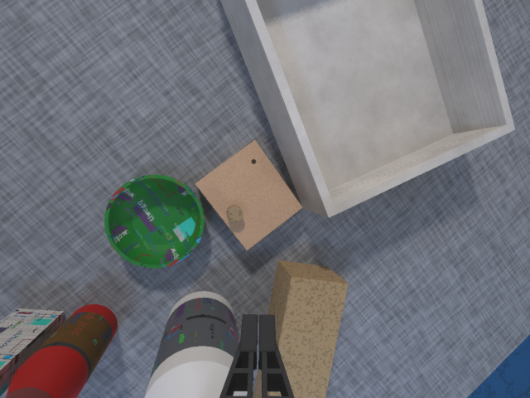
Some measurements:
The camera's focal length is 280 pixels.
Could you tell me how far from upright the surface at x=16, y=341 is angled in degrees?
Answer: 0 deg
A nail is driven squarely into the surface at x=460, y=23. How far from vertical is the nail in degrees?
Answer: 90 deg
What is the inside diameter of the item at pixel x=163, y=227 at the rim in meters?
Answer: 0.08 meters
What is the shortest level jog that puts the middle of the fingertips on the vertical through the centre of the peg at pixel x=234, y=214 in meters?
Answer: 0.04 meters
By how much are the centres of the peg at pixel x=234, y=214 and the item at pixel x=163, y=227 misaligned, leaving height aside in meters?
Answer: 0.07 meters
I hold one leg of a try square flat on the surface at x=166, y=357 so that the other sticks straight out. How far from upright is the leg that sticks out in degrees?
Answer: 90 deg
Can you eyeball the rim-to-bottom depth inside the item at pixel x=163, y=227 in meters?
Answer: 0.02 meters
